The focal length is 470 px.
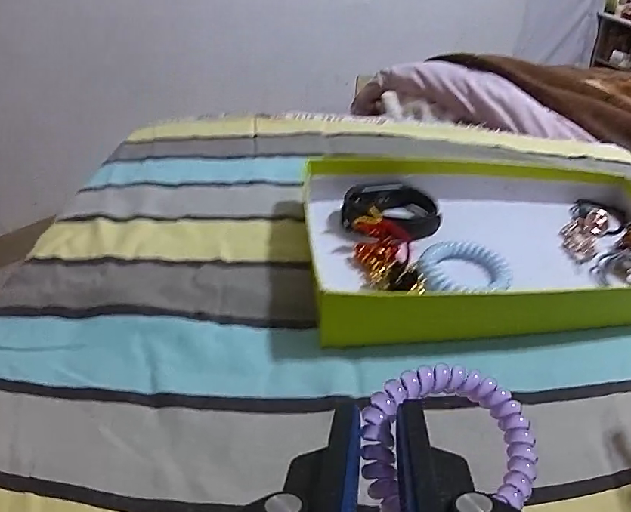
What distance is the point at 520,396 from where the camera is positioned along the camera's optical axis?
194 mm

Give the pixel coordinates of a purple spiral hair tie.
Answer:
(502, 417)

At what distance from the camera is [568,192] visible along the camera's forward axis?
34.5 cm

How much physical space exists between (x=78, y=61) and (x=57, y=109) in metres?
0.135

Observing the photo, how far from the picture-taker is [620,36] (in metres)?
1.903

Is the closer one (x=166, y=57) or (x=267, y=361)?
(x=267, y=361)

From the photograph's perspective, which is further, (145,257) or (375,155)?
(375,155)

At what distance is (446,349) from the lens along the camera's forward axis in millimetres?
220

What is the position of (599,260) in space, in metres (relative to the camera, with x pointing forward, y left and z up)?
(0.277, -0.194, 0.000)

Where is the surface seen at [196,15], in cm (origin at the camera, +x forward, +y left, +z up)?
(111.0, 33.5, 64.9)

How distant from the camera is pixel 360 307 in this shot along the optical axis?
0.206 meters

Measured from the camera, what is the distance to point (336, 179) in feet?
1.081

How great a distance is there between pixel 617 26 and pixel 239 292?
2615 mm

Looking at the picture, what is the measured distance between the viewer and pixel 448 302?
0.676 ft

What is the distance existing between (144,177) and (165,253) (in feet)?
0.392

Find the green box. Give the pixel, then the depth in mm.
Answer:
[519, 316], 215 mm

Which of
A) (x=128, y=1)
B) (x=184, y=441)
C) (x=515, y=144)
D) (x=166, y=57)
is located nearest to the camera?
(x=184, y=441)

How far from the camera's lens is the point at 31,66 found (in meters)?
0.959

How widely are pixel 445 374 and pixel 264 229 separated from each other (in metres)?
0.194
